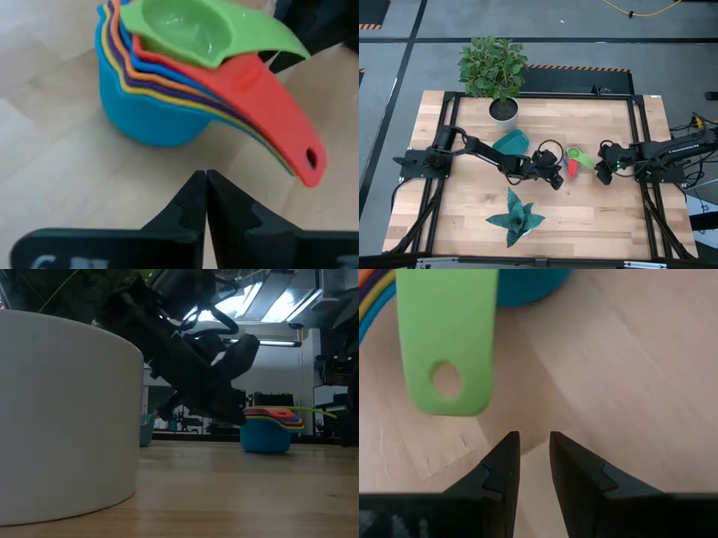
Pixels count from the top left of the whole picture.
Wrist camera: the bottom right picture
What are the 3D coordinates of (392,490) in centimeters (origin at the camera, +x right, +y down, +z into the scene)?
(-8.4, 5.0, 13.2)

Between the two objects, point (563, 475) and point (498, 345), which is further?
point (498, 345)

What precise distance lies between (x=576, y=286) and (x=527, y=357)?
0.05m

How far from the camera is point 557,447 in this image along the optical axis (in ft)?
0.31

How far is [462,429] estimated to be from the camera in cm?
13.1

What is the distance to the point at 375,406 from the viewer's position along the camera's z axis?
5.65 inches

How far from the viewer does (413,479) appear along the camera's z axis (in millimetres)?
131

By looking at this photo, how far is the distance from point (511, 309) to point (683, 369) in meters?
0.09

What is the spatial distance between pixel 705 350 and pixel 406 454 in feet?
0.53

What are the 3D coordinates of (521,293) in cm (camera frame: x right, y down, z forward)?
(-0.9, -5.5, 12.1)

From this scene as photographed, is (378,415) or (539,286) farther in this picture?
(378,415)

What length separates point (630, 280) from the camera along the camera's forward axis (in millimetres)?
130

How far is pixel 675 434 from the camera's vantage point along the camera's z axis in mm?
115

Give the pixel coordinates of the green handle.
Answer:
[448, 344]

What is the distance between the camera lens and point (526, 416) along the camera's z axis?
0.416ft

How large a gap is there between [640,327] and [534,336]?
5.3 cm

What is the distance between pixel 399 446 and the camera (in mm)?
136

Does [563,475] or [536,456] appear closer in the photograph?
[563,475]
